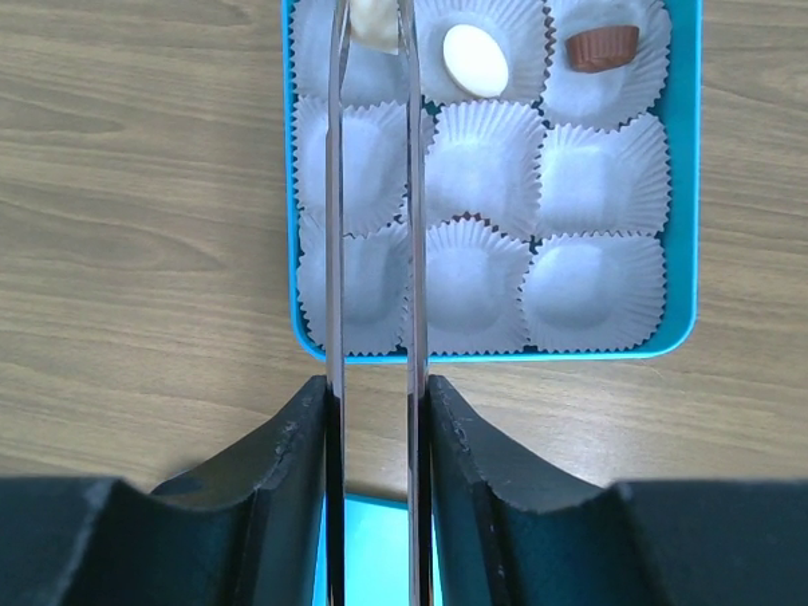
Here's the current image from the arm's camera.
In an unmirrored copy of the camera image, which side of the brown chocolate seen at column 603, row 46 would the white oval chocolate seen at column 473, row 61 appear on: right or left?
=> Left
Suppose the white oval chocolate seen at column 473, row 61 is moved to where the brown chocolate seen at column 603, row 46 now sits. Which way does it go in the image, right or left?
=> Right
